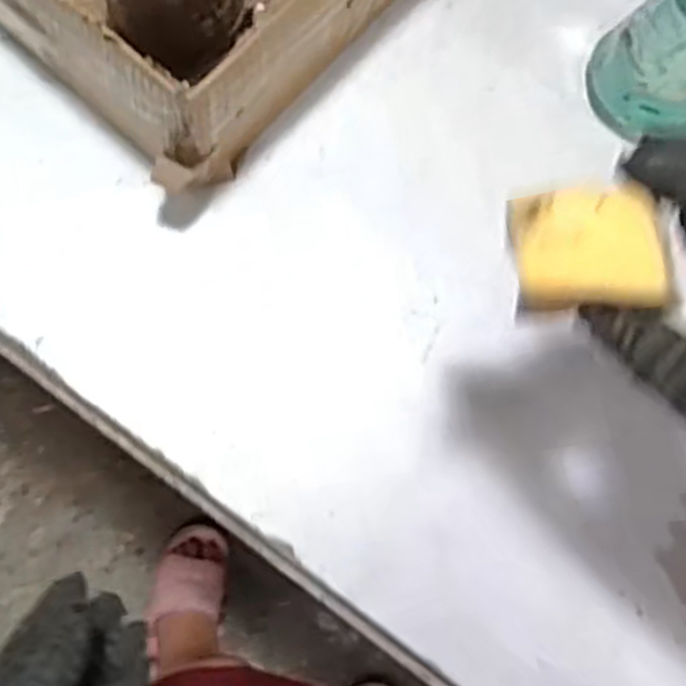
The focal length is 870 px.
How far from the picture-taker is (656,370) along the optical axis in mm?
322

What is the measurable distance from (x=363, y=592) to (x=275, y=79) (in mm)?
294

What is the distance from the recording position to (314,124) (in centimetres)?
55.3

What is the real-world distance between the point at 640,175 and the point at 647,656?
312 millimetres

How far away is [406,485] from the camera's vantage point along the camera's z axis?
1.721 feet

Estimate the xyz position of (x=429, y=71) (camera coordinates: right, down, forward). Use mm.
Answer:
(57, -184, 575)

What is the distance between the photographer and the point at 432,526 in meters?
0.523

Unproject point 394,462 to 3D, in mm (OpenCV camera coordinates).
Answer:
(27, 66, 525)

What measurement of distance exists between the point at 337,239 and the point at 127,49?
0.186 m

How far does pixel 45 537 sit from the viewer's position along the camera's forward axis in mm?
1272

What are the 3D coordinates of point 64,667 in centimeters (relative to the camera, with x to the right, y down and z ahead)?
(-14.3, 16.2, 45.1)

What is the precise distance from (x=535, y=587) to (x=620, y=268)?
260 millimetres

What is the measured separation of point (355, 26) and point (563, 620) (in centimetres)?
36.7

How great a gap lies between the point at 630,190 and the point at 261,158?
273mm

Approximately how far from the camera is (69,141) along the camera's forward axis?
1.736ft

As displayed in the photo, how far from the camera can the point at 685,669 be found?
0.533 meters

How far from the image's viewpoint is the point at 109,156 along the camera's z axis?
530 millimetres

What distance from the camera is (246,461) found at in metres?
0.511
